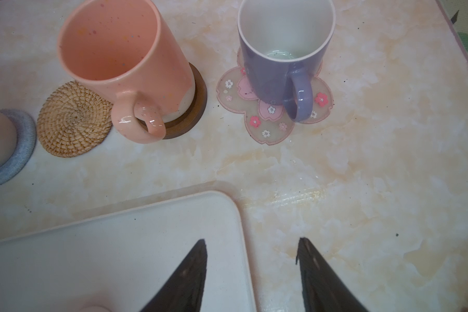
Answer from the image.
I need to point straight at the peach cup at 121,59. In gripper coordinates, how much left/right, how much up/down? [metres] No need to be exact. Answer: Go 0.15 m to the left and 0.09 m up.
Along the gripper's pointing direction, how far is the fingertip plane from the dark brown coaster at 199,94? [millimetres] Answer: Roughly 177 mm ahead of the tips.
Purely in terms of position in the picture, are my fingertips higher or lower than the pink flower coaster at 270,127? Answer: The fingertips are lower in the picture.
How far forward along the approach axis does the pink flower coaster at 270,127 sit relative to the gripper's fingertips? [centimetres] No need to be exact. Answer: 15 cm.
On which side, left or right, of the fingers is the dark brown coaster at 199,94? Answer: Going by the photo, left.
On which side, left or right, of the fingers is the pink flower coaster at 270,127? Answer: Right, judging by the image.
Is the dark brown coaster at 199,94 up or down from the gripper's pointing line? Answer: Move the gripper up.
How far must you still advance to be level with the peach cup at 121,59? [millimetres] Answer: 159 mm forward.
